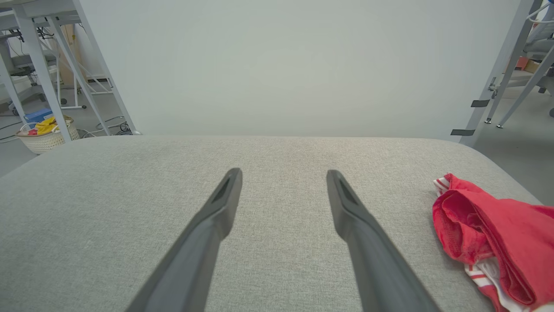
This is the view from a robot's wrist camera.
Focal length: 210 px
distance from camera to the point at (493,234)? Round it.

21 centimetres.

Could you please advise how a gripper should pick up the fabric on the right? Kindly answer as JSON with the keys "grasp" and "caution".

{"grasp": "Pinch a raised fold of the fabric between the two fingers and lift slowly.", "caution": "Avoid pressing the fingertips hard into the surface beneath it."}

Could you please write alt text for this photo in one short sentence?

A gripper's two grey fingers point across a pale textured surface with crumpled red and white fabric at the right.

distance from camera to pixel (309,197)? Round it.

32 centimetres.

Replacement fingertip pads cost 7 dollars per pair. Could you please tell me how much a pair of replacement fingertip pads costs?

7 dollars

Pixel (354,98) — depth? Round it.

64 centimetres.

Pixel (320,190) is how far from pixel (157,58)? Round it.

67 centimetres.

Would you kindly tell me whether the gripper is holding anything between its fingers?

No, nothing is held.

